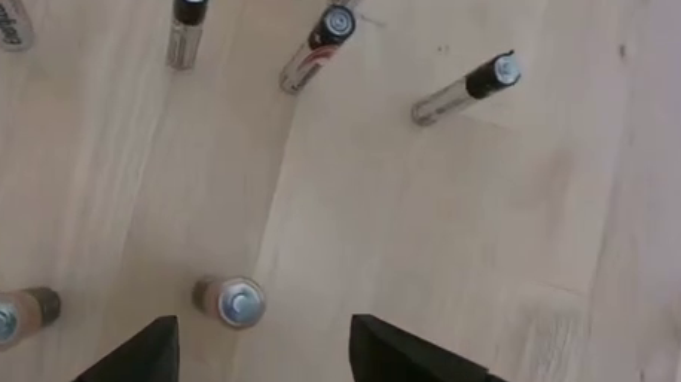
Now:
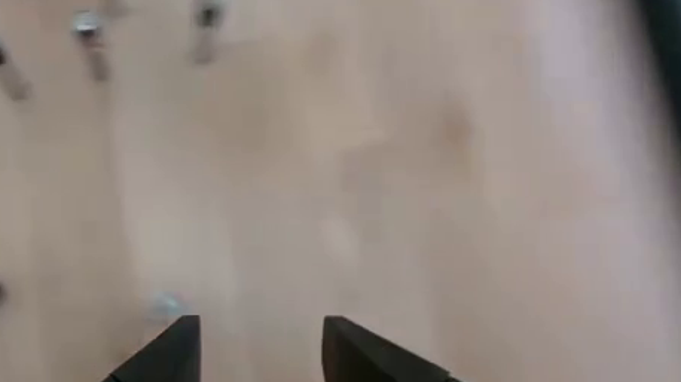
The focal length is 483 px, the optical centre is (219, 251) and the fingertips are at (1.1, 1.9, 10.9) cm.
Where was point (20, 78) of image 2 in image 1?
[197, 46]
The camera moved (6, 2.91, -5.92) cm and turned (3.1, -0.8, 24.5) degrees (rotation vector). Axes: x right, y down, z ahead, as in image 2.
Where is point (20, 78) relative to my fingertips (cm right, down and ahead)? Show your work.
Same point in image 1: (197, 46)
Lens distortion: small
Corrected for the turn = (197, 46) rotated by (-3.1, 0.8, -24.5) degrees = (128, 101)
Parallax in x = 128 − 20 = 108 px
Pixels from centre = 128 − 219 = -91 px
Depth = (focal length × move right − pixels from centre × move ahead) ÷ parallax = (483 × 6 − (-91) × (-5.92)) ÷ 108 = (2898 − 538.72) ÷ 108 = 2359.28 ÷ 108 = 21.8 cm
Right of the camera ≈ -9.1 cm
Down from the camera ≈ -8.0 cm
Offset = (right, down, depth) − fingertips = (-9.1, -8.0, 21.8) − (1.1, 1.9, 10.9) = (-10.2, -9.9, 10.9) cm
Between the fingers? no
